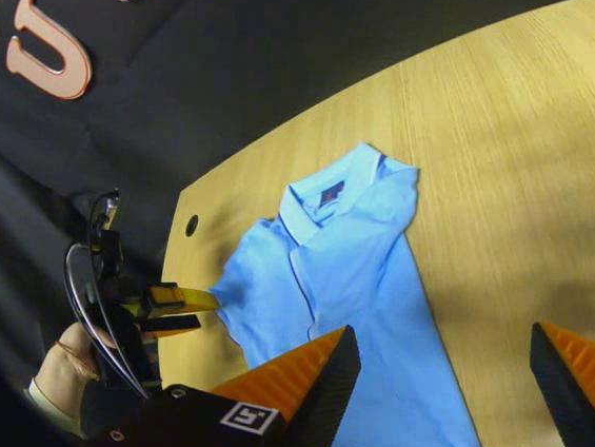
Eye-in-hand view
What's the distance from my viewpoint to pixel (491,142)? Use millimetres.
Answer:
Roughly 293 millimetres from the viewpoint.
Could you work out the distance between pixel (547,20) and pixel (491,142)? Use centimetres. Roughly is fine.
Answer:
Around 25 centimetres, point to point.
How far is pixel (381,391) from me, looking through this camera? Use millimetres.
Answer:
Around 278 millimetres.
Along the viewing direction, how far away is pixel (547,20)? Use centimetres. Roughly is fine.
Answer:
About 29 centimetres from the camera.
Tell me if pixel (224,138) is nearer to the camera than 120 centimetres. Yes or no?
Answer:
Yes
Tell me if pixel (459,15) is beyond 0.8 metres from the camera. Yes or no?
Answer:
No
